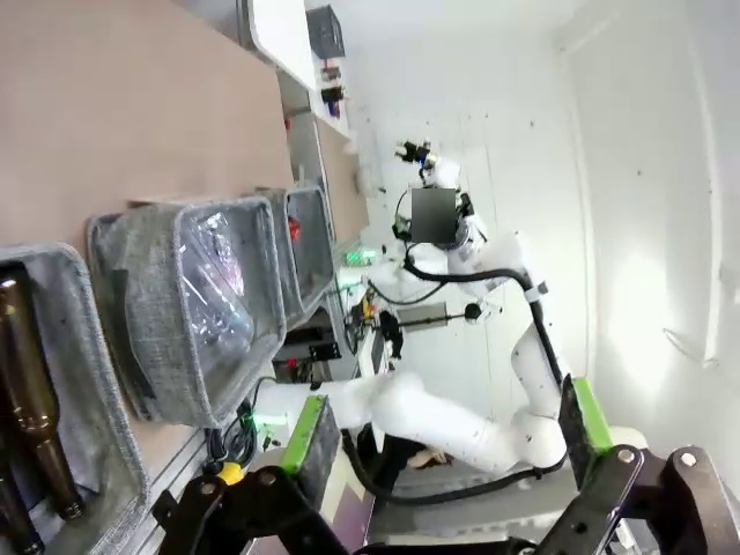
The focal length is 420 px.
Q1. How much is the distance from the spot at pixel x=287, y=174 to the spot at pixel x=541, y=236?
(1) 1.27 m
(2) 13.28 m
(3) 2.77 m
(4) 6.07 m
A1. (3)

Q2. Tell me how far into the scene the spot at pixel x=177, y=50 sits, measured from the camera.
(1) 0.13 m
(2) 0.07 m
(3) 0.51 m
(4) 0.26 m
A2. (3)

Q3. Of the spot at pixel x=515, y=81 and the spot at pixel x=287, y=174, which one is farther from the camera?
(1) the spot at pixel x=287, y=174
(2) the spot at pixel x=515, y=81
A3. (2)

Q4. Find the distance between the spot at pixel x=345, y=234 and the camera.
(1) 3.13 m
(2) 2.03 m
(3) 1.32 m
A4. (2)

Q5. What's the depth of the spot at pixel x=257, y=106 in this frame?
(1) 0.53 m
(2) 1.29 m
(3) 0.34 m
(4) 0.83 m
A5. (4)

Q6. Which object lies further away from the lens, the spot at pixel x=619, y=111 or the spot at pixel x=541, y=236?
(1) the spot at pixel x=619, y=111
(2) the spot at pixel x=541, y=236
A6. (2)

Q7. Please determine how far apart the spot at pixel x=177, y=50 and the spot at pixel x=515, y=81 are.
(1) 1.62 m
(2) 0.84 m
(3) 0.44 m
(4) 3.09 m
A7. (4)

